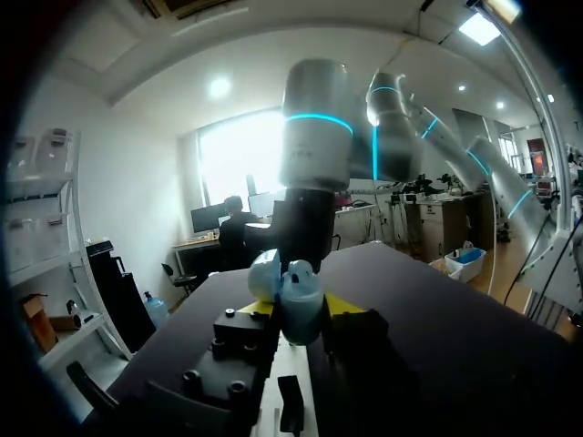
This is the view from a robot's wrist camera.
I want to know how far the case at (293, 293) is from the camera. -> approx. 0.10 meters
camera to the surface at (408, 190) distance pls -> approx. 1.80 meters
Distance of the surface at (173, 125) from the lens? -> approx. 2.20 meters
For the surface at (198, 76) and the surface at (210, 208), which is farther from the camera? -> the surface at (210, 208)
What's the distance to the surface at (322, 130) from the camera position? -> approx. 0.19 meters
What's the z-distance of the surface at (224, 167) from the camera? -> approx. 2.79 meters
